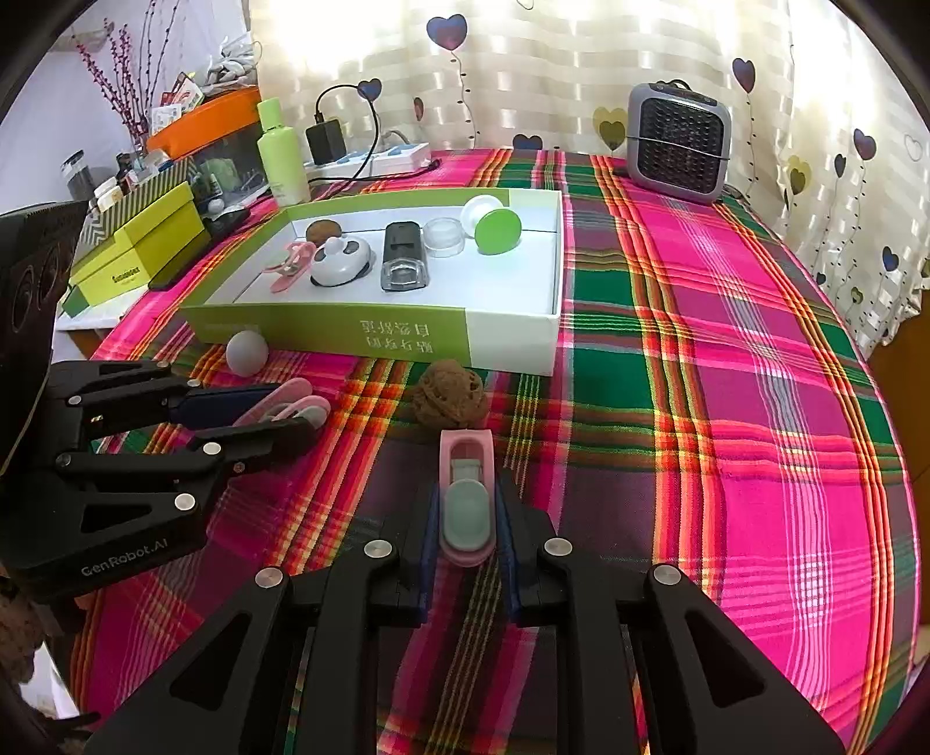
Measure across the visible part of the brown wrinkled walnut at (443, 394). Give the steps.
Actual size ≈ 2.7 cm
Opposite edges: (412, 395), (484, 393)
Size in the image = √((484 − 412)² + (395 − 393)²) = 72 px
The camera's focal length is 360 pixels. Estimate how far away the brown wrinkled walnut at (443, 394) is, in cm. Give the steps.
Distance = focal length × actual size ÷ size in the image = 360 × 2.7 ÷ 72 = 13.5 cm
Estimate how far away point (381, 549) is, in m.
0.078
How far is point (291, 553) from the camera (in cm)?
11.7
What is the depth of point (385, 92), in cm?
44.2
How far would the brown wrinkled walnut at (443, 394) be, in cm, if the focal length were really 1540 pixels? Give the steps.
Distance = focal length × actual size ÷ size in the image = 1540 × 2.7 ÷ 72 = 57.8 cm
